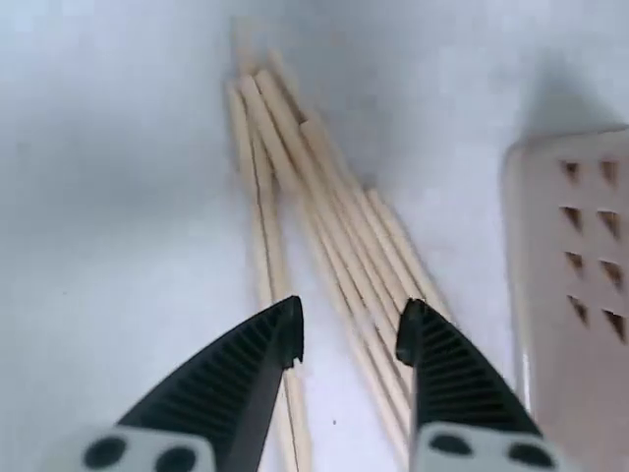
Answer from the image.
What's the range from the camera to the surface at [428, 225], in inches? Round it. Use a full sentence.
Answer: From the viewpoint of this photo, the surface at [428, 225] is 7 in away.
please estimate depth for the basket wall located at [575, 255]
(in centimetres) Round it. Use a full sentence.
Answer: The basket wall located at [575, 255] appears at a camera distance of 16 cm.
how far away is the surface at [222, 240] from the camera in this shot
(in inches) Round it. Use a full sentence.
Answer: The range from the camera to the surface at [222, 240] is 7 in.
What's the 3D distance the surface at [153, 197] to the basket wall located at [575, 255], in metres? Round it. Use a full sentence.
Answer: The vector from the surface at [153, 197] to the basket wall located at [575, 255] has a length of 0.15 m.
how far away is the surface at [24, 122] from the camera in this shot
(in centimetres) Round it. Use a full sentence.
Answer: From the lens, the surface at [24, 122] is about 15 cm away.
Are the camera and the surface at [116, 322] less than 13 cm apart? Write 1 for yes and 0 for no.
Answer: 0
